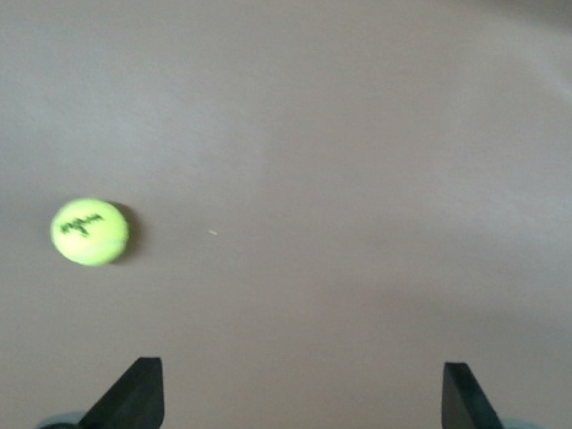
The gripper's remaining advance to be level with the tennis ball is 31 cm.
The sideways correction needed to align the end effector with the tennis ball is 23 cm left.
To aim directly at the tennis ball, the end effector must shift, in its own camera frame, up.
